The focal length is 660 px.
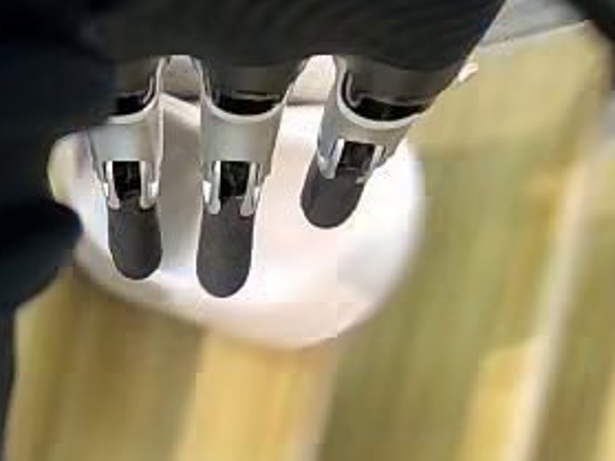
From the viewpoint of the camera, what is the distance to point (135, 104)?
0.11 m

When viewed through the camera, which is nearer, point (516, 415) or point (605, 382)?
point (516, 415)

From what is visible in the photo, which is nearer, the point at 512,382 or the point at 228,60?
the point at 228,60

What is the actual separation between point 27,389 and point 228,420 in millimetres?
189

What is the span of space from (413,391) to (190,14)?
1.182 ft

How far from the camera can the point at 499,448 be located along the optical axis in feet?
1.23

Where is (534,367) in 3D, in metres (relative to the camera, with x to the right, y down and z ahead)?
(0.122, 0.076, 0.387)

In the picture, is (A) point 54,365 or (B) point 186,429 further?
(A) point 54,365

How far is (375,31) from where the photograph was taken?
78mm

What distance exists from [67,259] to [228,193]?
0.268 feet

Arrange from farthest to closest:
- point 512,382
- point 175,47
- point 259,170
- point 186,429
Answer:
1. point 512,382
2. point 186,429
3. point 259,170
4. point 175,47

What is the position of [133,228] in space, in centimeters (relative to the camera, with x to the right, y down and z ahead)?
(-3.8, -0.1, 14.3)

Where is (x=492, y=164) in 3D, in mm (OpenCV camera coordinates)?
(102, -36, 408)

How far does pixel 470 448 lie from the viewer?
38.0cm

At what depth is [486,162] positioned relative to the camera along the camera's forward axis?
40.9cm

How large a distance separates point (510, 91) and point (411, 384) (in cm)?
17.5

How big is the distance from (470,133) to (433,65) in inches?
13.25

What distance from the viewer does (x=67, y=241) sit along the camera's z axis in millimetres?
59

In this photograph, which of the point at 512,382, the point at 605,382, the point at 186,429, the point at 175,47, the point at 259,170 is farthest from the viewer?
the point at 605,382

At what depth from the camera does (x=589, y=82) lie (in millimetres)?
396

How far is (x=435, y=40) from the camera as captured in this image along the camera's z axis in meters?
0.08

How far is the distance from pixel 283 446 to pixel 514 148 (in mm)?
222

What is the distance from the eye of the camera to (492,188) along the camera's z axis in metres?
0.41
